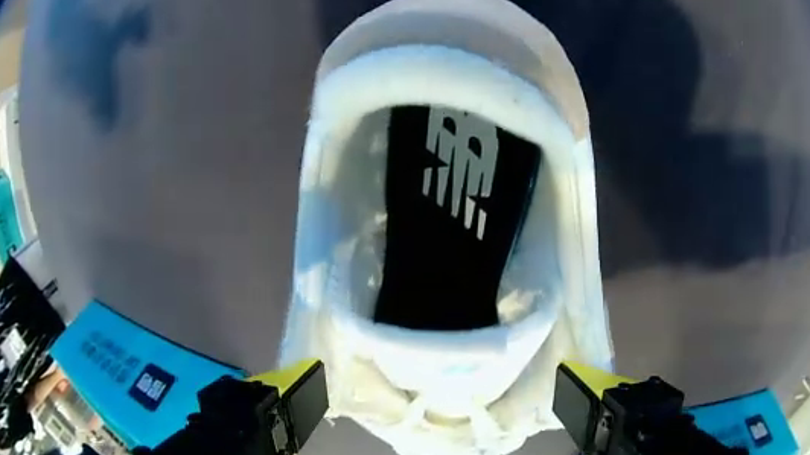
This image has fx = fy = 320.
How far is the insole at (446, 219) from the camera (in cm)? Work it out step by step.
Actual size ≈ 5.7 cm
Endpoints: (387, 215), (520, 225)
Size in pixels = √((520 − 387)² + (225 − 215)²) = 133 px
Distance from the camera = focal length × actual size ÷ size in pixels = 320 × 5.7 ÷ 133 = 13.7 cm
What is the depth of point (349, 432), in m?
0.317
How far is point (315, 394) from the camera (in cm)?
9.4
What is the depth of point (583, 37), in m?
0.128
